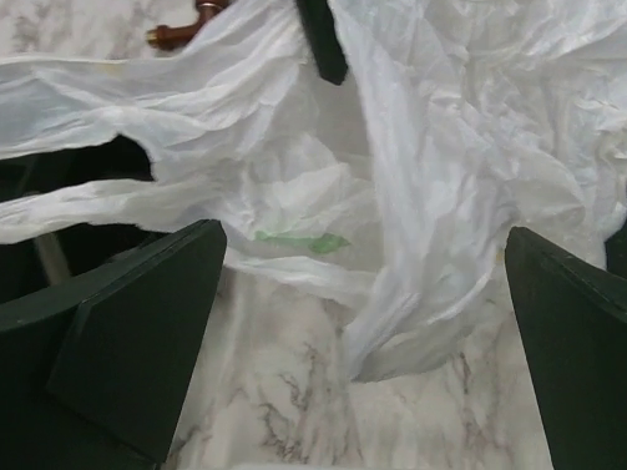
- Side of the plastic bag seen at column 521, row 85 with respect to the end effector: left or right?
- right
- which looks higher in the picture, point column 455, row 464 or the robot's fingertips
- the robot's fingertips
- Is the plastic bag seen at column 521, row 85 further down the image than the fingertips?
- no
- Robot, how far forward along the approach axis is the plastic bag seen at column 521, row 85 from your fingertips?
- approximately 4.0 inches
